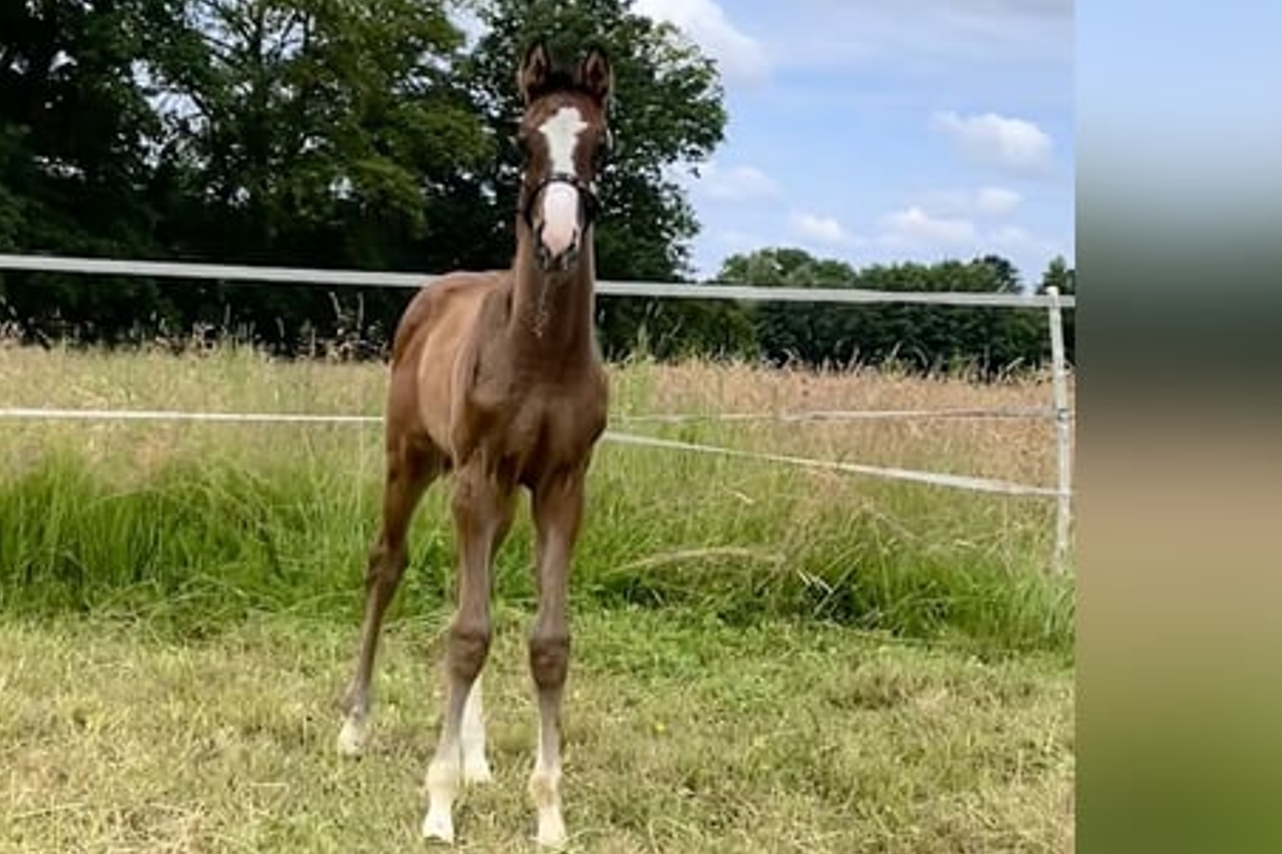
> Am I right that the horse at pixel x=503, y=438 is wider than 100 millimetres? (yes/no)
Yes.
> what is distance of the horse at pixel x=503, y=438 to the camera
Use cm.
300.8 centimetres.
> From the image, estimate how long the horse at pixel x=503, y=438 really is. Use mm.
1400 millimetres.
